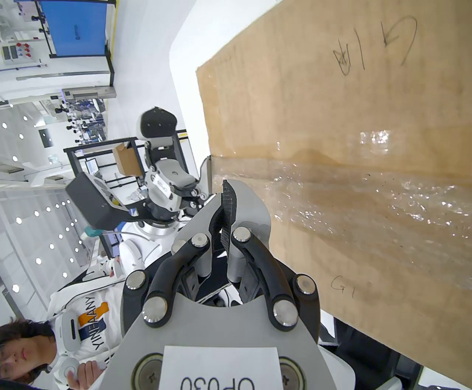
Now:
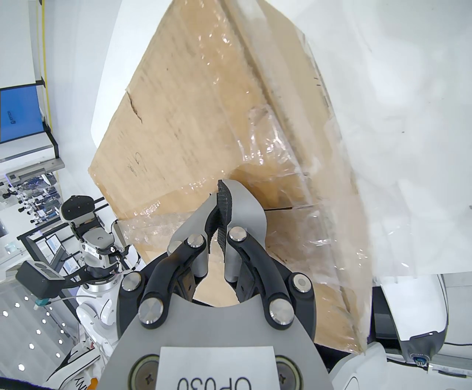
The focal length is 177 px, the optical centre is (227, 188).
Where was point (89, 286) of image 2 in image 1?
[145, 224]
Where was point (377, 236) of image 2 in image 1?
out of view
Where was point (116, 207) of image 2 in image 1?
[221, 135]
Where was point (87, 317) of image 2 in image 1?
[130, 255]
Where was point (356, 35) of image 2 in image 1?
out of view
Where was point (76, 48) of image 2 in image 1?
out of view
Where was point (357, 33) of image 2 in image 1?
out of view
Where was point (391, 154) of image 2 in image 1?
out of view
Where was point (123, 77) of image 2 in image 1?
out of view
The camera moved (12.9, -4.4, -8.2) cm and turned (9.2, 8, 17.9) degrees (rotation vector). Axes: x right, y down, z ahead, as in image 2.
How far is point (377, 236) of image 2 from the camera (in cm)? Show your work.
Match in image 1: out of view, so can't triangulate
Depth by eye ≈ 21.7 cm
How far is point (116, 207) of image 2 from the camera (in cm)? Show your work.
Match in image 1: (221, 135)
Lens distortion: small
Without the rotation = (221, 135) rotated by (-9.2, -8, -17.9) degrees = (185, 172)
Disparity in x = 185 − 116 = 69 px
Pixels from centre = 185 − 227 = -42 px
Depth = (focal length × move right − pixels from centre × move ahead) ÷ disparity = (177 × 12.9 − (-42) × (-8.2)) ÷ 69 = (2283.3 − 344.4) ÷ 69 = 1938.9 ÷ 69 = 28.1 cm
